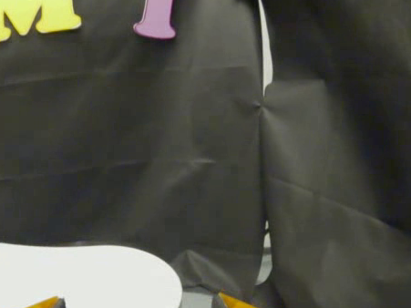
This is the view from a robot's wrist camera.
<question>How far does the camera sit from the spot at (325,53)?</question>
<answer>About 28.4 in</answer>
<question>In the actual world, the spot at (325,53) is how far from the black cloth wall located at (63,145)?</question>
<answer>About 36.9 in</answer>
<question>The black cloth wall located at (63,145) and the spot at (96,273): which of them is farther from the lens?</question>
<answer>The black cloth wall located at (63,145)</answer>
